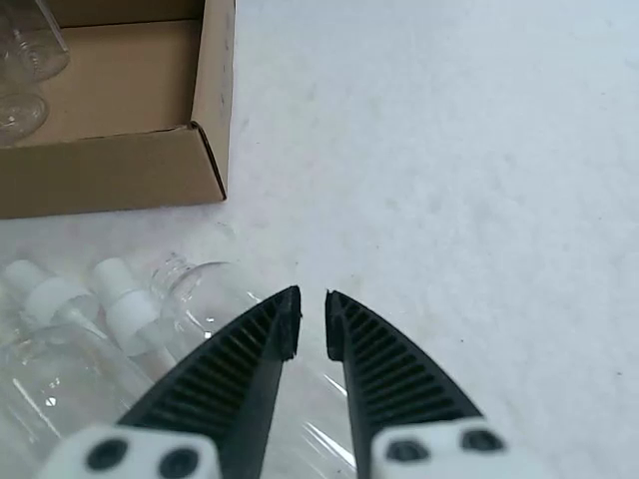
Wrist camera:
The distance from the camera to the spot at (377, 145) is 25.7 centimetres.
In camera coordinates, the spot at (47, 105) has a depth of 26.9 centimetres.
Going straight from the spot at (199, 37) to the spot at (377, 145) covers 14.6 centimetres.
For the spot at (202, 167) versus the spot at (429, 124), the deeper object is the spot at (429, 124).
Of the spot at (199, 37) and the spot at (76, 128), the one sitting further away is the spot at (199, 37).
From where the picture was taken, the spot at (31, 240) is about 22.1 centimetres away.
